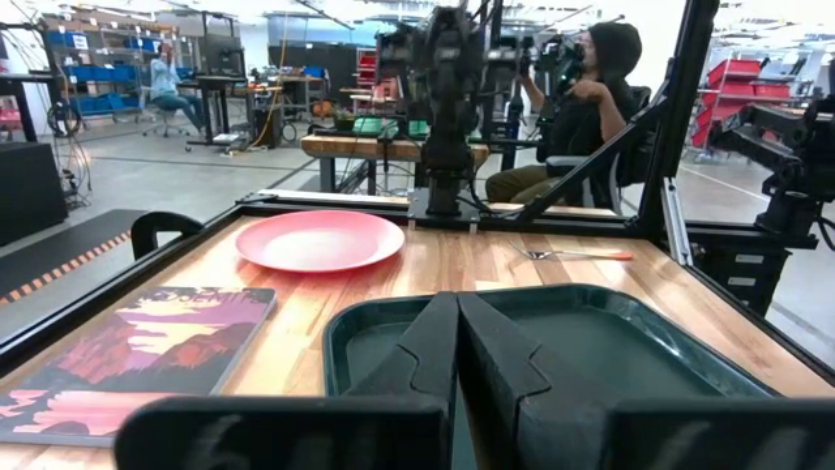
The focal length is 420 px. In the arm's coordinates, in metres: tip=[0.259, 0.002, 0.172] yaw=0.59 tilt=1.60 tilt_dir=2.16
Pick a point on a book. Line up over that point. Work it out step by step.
Book: pixel (158, 351)
Where the gripper would land: below the picture
Gap right in the picture ≈ -0.245 m
Gap up in the picture ≈ 0.233 m
Picture right, in the arm's axes = (cos(yaw), sin(yaw)) = (cos(0.59), sin(0.59)) = (0.831, 0.556)
Picture up, in the arm's axes = (-sin(yaw), cos(yaw)) = (-0.556, 0.831)
Move = gap right * picture right + gap up * picture up = -0.245 * (0.831, 0.556) + 0.233 * (-0.556, 0.831) = (-0.333, 0.057) m
New position = tip + move = (0.259, 0.002) + (-0.333, 0.057) = (-0.074, 0.059) m
Length of the move = sqrt((-0.333)^2 + 0.057^2) = 0.338 m
Lined up before the move (within 0.02 m)? 0.338 >= 0.02, so no
